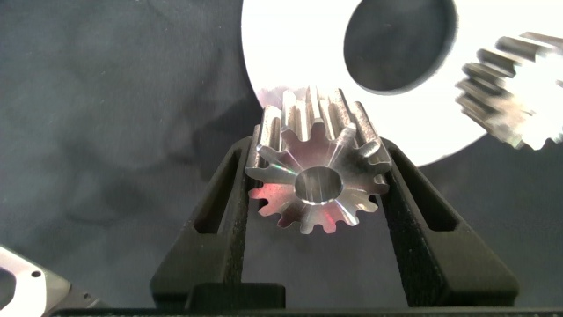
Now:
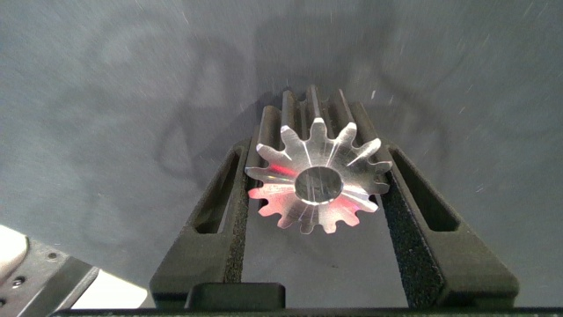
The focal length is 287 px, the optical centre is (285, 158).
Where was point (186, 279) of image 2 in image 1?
on the gripper
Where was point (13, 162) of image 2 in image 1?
[119, 261]
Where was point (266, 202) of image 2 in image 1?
on the gripper
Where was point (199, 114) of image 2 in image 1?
[262, 253]
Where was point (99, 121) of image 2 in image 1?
hidden
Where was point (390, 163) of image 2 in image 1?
on the gripper
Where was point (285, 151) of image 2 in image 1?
moved
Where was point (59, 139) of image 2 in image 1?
[159, 254]
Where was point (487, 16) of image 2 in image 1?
hidden
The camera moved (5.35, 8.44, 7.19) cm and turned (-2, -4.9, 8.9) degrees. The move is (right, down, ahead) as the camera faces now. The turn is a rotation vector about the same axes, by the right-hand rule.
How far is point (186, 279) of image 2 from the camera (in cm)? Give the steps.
Match in image 1: it moves with the camera, so can't triangulate
Estimated depth: about 6.5 cm
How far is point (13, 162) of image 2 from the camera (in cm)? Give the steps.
Match in image 1: (119, 261)
Lens distortion: small
Corrected for the turn = (119, 261) rotated by (2, 4.9, -8.9) degrees = (168, 267)
Shift in x = 168 - 13 = 155 px
Pixels from centre = 168 - 285 = -117 px
Depth = (focal length * move right - pixels from centre * move ahead) / shift = (287 * 5.35 - (-117) * 7.19) / 155 = (1535.45 - (-841.23)) / 155 = 2376.68 / 155 = 15.3 cm
